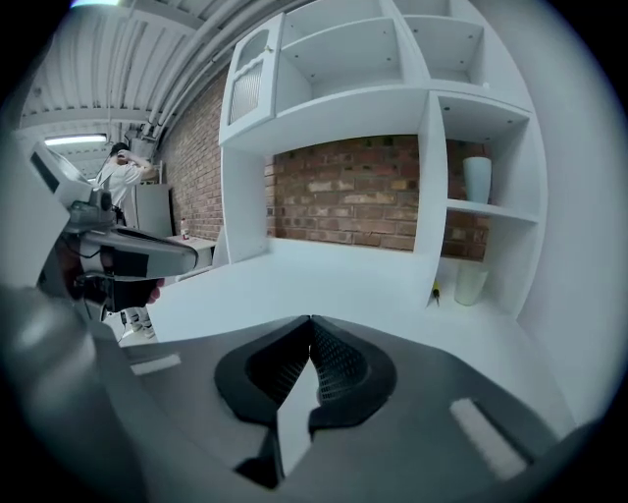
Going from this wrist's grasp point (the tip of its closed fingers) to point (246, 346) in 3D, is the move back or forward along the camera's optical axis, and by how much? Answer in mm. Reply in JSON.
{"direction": "back", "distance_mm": 45}

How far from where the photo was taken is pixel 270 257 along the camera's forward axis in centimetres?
70.1

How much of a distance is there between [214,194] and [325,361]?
1.392 meters

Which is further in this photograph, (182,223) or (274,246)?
(182,223)

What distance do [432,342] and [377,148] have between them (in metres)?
0.655

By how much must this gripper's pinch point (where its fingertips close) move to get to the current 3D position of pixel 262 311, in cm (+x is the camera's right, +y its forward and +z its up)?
(-11.4, 21.3, -10.0)

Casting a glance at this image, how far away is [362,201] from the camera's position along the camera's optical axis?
59.6cm

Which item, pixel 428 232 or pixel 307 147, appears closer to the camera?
pixel 428 232

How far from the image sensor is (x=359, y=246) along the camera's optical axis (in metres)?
0.645

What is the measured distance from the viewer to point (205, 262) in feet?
3.249

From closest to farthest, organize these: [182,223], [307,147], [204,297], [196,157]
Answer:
[204,297] < [307,147] < [182,223] < [196,157]

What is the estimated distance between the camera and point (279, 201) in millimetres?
789

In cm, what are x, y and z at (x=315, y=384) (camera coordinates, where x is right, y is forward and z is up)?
(0.2, 16.2, -19.3)

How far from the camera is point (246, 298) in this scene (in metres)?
0.370

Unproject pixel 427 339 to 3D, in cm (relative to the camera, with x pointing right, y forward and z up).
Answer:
(21.5, 21.4, -17.7)

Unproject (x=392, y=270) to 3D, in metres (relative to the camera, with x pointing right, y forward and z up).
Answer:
(0.294, 0.513, -0.091)

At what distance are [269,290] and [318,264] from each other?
253 millimetres

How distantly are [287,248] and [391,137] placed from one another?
676 mm

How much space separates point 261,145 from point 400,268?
74.3 centimetres

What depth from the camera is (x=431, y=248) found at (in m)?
0.281

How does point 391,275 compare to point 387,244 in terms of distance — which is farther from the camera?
point 387,244

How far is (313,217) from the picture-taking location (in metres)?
0.717

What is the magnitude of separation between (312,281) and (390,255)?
0.977 feet

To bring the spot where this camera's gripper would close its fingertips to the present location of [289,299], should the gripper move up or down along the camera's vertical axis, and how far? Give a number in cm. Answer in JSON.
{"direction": "down", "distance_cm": 8.5}

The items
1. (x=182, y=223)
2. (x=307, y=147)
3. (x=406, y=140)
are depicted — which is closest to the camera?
(x=406, y=140)

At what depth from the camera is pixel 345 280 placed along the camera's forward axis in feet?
1.555

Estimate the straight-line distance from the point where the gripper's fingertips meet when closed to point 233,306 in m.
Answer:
0.315
